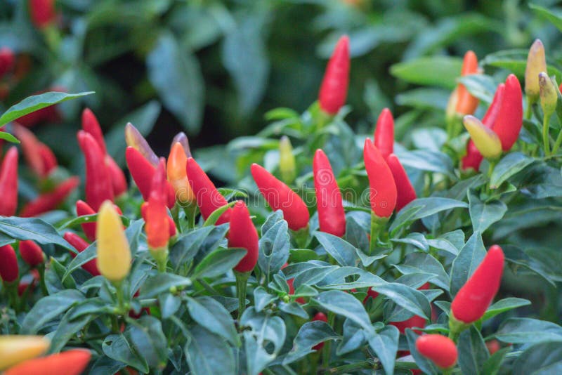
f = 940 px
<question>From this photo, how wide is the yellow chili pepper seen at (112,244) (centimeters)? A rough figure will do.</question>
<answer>About 1 cm</answer>
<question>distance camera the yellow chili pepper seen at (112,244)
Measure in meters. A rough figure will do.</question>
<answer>About 0.33 m</answer>
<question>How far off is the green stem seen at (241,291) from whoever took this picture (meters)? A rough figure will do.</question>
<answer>About 0.38 m</answer>
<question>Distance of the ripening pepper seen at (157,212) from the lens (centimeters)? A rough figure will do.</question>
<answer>About 35 cm</answer>
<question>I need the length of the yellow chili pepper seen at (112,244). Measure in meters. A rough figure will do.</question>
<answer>About 0.03 m</answer>
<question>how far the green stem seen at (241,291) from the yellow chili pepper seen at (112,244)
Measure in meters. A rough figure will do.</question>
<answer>About 0.07 m</answer>
